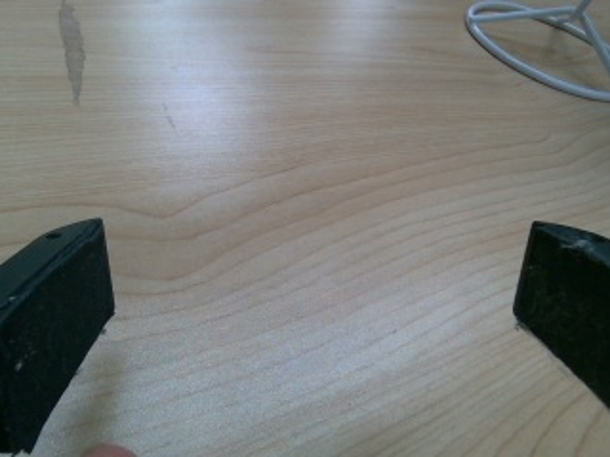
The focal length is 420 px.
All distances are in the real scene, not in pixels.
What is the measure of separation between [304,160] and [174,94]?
0.216 feet

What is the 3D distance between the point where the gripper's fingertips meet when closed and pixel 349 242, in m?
0.043

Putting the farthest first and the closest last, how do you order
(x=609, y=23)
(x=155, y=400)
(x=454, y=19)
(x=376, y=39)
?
(x=609, y=23), (x=454, y=19), (x=376, y=39), (x=155, y=400)

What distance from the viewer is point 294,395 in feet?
0.368

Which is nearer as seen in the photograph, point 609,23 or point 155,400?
point 155,400

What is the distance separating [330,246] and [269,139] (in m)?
0.058

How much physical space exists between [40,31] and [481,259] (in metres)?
0.220

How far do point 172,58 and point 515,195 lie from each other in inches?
6.90

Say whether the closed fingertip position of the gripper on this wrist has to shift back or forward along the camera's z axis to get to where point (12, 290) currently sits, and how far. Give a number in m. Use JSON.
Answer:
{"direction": "back", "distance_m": 0.054}

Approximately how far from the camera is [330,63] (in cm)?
23.3

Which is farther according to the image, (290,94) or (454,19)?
(454,19)

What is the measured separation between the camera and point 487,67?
0.931ft

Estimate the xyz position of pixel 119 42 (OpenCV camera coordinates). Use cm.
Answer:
(-9.1, -9.1, 19.5)

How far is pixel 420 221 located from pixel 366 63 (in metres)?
0.120

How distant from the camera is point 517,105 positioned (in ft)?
0.848

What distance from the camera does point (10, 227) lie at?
0.119 meters

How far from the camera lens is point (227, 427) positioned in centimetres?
10.2

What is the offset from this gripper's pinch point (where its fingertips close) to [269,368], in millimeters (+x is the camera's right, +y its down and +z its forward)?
(-10, 37, 3)

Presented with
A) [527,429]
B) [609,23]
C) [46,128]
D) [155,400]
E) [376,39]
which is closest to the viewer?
[155,400]

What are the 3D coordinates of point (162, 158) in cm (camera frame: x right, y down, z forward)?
(-5.4, -2.7, 15.4)

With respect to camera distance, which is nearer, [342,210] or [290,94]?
[342,210]

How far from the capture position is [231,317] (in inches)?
4.78

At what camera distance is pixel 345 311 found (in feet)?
0.438

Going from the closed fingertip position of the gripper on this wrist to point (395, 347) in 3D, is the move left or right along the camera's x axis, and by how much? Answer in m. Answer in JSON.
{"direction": "right", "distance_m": 0.027}

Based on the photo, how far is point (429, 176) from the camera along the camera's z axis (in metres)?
0.190

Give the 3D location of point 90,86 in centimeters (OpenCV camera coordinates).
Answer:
(-9.1, -6.1, 16.9)

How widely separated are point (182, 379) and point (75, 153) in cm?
9.3
